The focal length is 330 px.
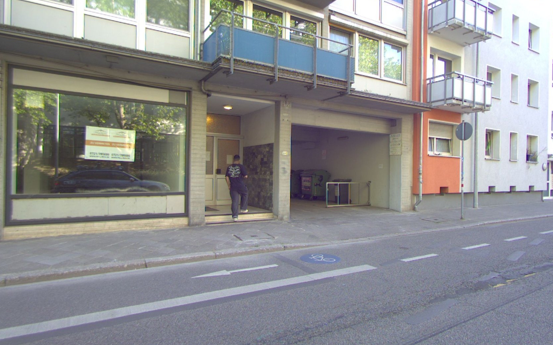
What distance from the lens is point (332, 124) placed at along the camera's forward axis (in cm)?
1113

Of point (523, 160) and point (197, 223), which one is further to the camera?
point (523, 160)

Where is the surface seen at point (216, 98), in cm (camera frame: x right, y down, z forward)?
(-171, -203, 922)

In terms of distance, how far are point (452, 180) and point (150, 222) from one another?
11.8 m

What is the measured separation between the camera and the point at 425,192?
1286cm

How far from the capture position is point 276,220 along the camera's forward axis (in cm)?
904

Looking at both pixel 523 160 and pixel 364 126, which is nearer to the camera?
pixel 364 126

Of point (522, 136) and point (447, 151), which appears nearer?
point (447, 151)

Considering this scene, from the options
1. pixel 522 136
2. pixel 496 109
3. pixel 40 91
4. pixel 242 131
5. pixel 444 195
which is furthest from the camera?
pixel 522 136

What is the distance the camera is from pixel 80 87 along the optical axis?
23.1 ft

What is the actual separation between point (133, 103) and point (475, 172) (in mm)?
13949

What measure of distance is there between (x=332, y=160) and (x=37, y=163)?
11.7 meters

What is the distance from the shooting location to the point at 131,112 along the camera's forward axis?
31.1 ft

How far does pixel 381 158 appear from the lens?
13002 millimetres

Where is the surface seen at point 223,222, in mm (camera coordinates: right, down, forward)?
(-1373, 1252, 8512)

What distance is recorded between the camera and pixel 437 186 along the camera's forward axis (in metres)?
13.3

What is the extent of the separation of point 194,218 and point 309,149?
1004cm

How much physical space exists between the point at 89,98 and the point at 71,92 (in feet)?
1.86

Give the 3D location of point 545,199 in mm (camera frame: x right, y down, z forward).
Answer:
(14137, 1376, 17020)

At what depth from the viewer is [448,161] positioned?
13.3m

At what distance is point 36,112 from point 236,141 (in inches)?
261

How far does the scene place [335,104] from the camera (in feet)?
34.2

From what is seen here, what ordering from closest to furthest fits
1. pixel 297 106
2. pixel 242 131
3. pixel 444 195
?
pixel 297 106 < pixel 242 131 < pixel 444 195
